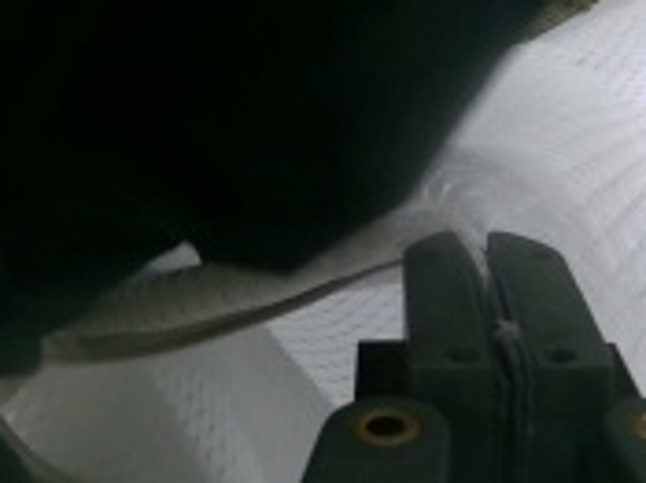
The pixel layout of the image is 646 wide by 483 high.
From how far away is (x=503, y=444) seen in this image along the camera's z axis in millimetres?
82

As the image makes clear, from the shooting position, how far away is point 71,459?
241mm

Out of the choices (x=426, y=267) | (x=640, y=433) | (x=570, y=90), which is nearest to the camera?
(x=640, y=433)

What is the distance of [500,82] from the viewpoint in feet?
1.097

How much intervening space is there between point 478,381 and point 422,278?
0.025 m

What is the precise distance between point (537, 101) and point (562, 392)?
257 mm

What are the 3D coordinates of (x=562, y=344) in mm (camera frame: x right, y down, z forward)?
(25, 11, 83)

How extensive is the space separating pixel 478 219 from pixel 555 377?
0.206 m

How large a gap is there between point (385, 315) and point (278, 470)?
60 mm

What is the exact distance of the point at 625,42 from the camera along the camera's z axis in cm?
32.7

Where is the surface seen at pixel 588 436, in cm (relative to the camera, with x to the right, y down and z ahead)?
(2.7, 2.0, 7.8)

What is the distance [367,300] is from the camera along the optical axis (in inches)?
10.35

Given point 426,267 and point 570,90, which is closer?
point 426,267

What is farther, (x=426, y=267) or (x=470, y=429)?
(x=426, y=267)

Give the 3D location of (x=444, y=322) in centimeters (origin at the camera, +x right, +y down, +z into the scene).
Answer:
(1.4, 0.9, 9.0)

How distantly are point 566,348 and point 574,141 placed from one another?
22.9 cm

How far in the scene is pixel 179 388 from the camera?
25.1 centimetres

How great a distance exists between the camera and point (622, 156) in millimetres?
280

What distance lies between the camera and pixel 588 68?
0.322 meters

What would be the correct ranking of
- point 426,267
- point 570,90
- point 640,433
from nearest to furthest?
1. point 640,433
2. point 426,267
3. point 570,90

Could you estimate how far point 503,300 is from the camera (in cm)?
9.5

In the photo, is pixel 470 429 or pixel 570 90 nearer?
pixel 470 429
